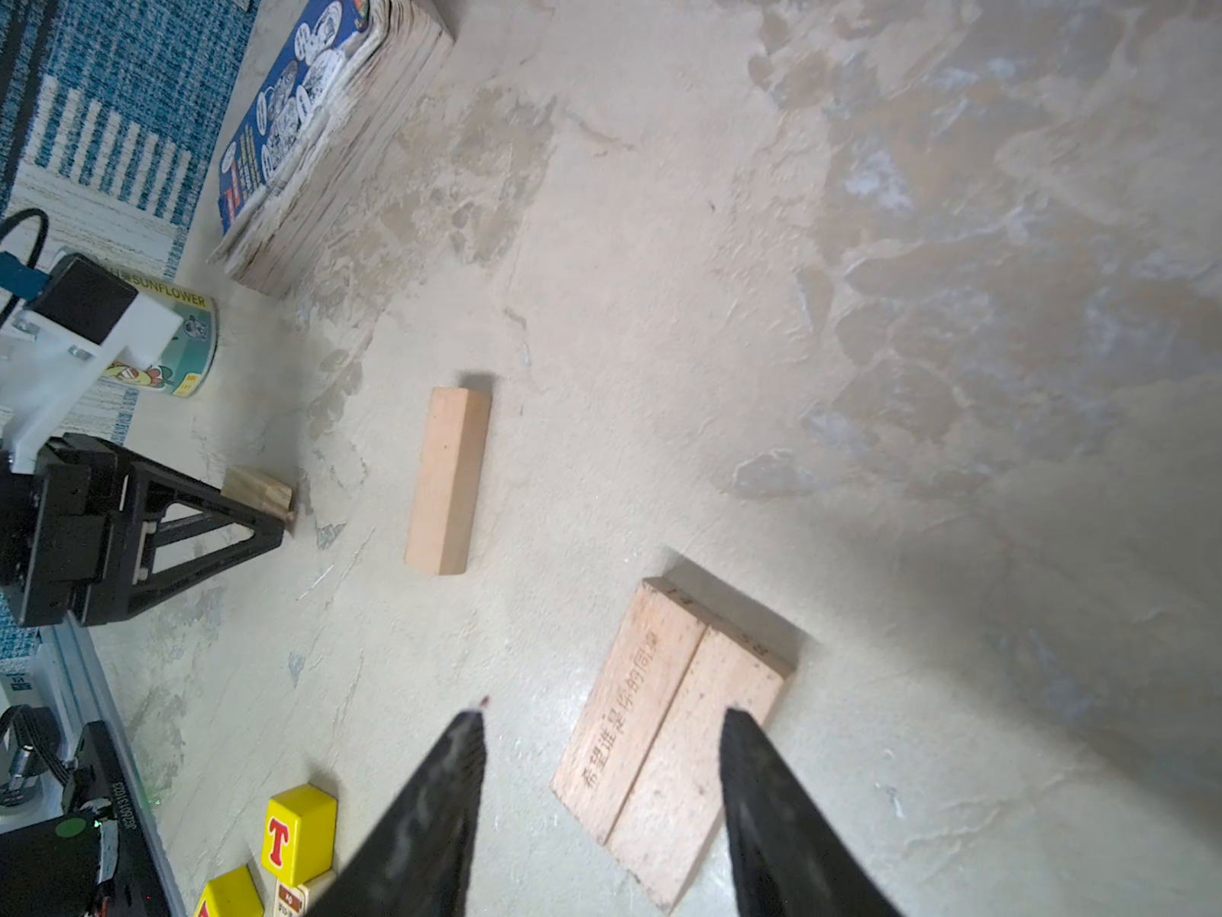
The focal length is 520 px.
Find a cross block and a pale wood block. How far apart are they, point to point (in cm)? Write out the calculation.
Cross block: pixel (297, 857), depth: about 23.6 cm
Pale wood block: pixel (439, 533), depth: about 21.8 cm
Offset in the image plane: about 15.9 cm
Depth offset = 23.6 - 21.8 = 1.8 cm
Distance = sqrt(offset in the image plane^2 + depth offset^2) = sqrt(15.9^2 + 1.8^2) = 16.0 cm
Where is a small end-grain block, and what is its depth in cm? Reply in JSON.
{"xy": [735, 673], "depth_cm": 14.5}
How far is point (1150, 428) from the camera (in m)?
0.12
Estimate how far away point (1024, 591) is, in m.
0.12
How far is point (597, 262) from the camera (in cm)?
21.0
